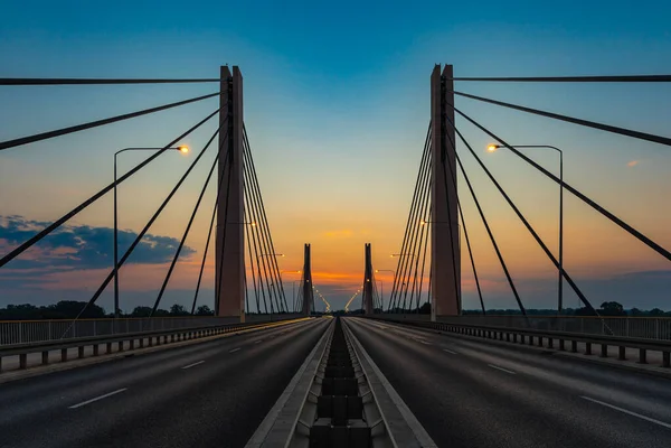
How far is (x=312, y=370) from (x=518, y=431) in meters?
6.20

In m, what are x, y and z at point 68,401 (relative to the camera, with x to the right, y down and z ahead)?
(-4.69, 3.11, 11.39)

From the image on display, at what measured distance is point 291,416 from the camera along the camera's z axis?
25.8 ft

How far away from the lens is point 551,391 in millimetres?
13078

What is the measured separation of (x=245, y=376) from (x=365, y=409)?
6874 mm

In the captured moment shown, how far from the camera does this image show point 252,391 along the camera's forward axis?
12.7m

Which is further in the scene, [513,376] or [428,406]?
[513,376]

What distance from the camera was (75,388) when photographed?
13414mm

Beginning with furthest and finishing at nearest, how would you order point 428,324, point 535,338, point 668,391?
point 428,324, point 535,338, point 668,391

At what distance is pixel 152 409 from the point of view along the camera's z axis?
34.3 ft

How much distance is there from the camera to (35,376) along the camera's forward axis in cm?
1596

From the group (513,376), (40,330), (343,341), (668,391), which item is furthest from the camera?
(343,341)

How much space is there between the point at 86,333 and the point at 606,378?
52.7 feet

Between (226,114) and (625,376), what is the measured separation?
36.4m

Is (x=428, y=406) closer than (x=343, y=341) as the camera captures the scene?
Yes

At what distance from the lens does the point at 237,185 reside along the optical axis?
46.7m

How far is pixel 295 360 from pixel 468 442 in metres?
13.6

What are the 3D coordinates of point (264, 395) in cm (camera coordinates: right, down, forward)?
(-132, 318, 1201)

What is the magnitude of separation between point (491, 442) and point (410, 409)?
268 cm

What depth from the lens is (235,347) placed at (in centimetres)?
2822

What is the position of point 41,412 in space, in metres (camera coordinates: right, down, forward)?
(-4.63, 2.97, 10.23)

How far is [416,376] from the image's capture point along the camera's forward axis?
52.0 ft
